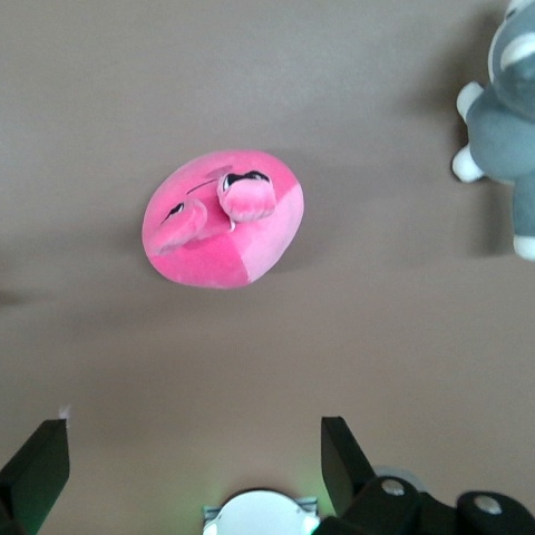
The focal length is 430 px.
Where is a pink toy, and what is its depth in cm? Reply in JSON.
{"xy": [222, 220], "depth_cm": 40.7}
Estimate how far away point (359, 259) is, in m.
0.568
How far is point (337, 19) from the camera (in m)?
0.491
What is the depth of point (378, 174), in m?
0.537
